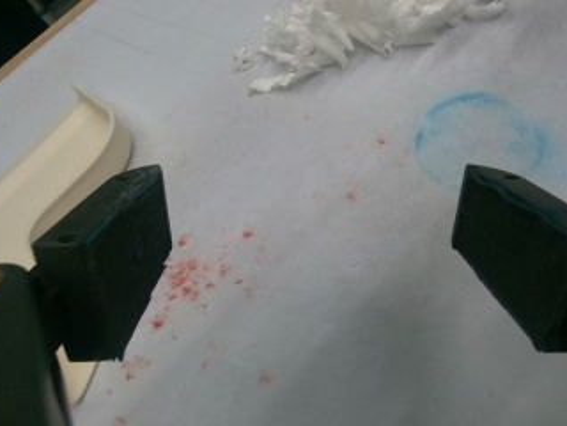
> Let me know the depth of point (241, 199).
6.9 inches.
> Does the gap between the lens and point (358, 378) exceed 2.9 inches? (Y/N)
Y.
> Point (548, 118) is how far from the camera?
5.6 inches.
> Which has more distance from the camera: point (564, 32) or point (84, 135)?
Point (84, 135).
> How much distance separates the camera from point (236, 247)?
6.4 inches.
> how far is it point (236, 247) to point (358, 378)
2.8 inches.
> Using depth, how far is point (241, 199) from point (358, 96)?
2.9 inches.
